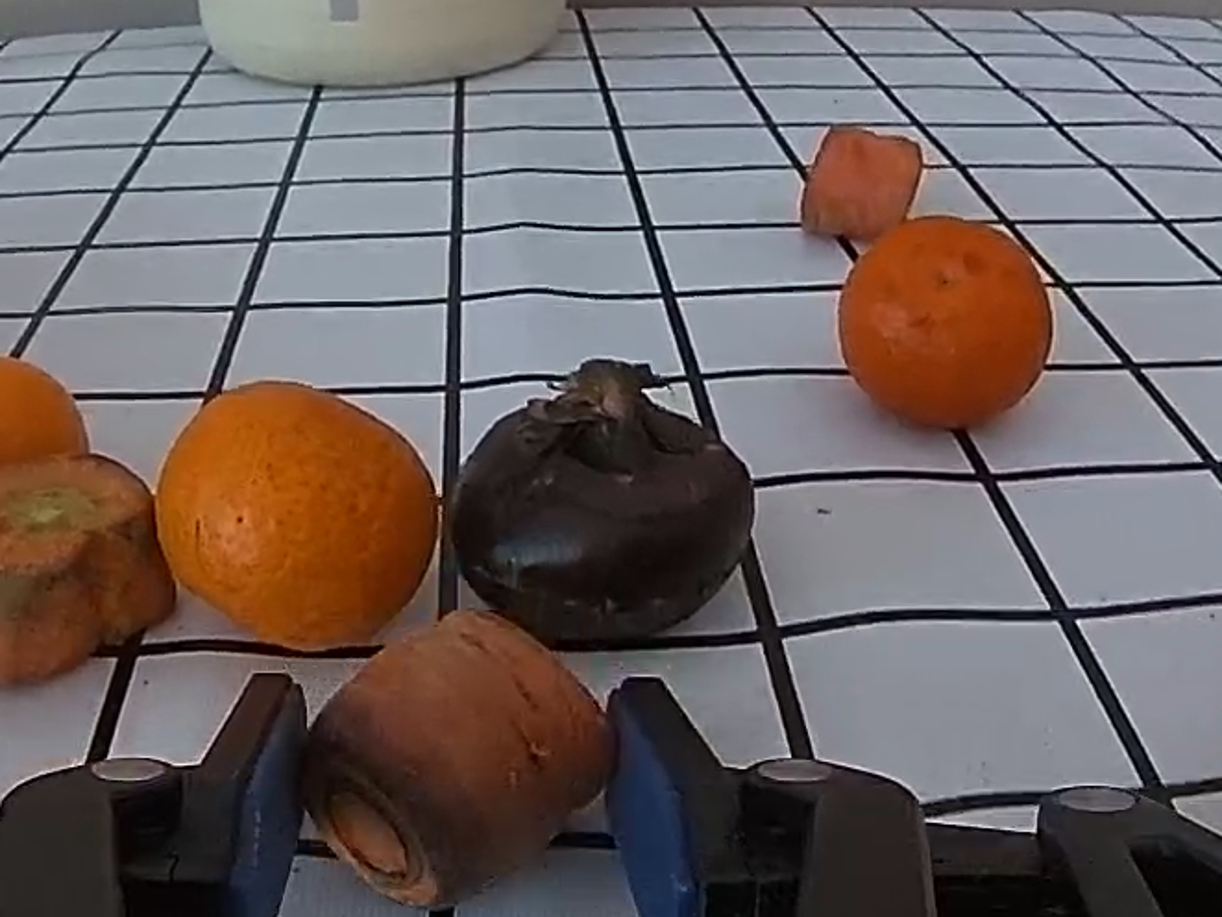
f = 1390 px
### Suppose the lens faces north horizontally: is the orange at <300, 516> more to the east or west of the image centre?
west

### If the image is split into two equal columns numbered 0 and 1 from the right, which holds the orange at <300, 516>, column 1 or column 0?
column 1

